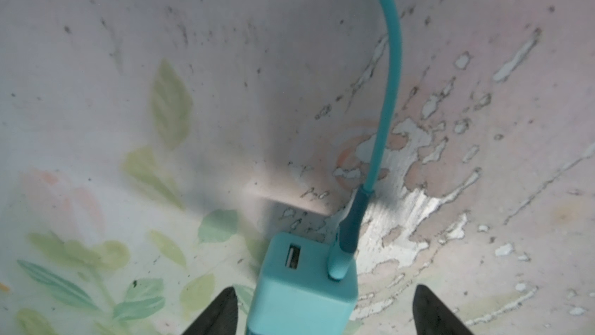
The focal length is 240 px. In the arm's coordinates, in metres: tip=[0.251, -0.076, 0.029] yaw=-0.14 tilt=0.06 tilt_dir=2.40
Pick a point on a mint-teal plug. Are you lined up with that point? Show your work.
Mint-teal plug: pixel (301, 294)
Where the gripper would land: (325, 289)
Error right in the picture ≈ -0.008 m
Error up in the picture ≈ 0.006 m, after correcting for the viewing angle (in raw pixels, the point is below the landing spot)
Picture right, in the arm's axes = (cos(yaw), sin(yaw)) = (cos(-0.14), sin(-0.14)) = (0.990, -0.140)
Picture up, in the arm's axes = (-sin(yaw), cos(yaw)) = (0.140, 0.990)
Move = error right * picture right + error up * picture up = -0.008 * (0.990, -0.140) + 0.006 * (0.140, 0.990) = (-0.007, 0.007) m
New position = tip + move = (0.251, -0.076) + (-0.007, 0.007) = (0.244, -0.069) m
Length of the move = sqrt((-0.007)^2 + 0.007^2) = 0.010 m
Lined up (within 0.02 m)? 0.010 < 0.02, so yes
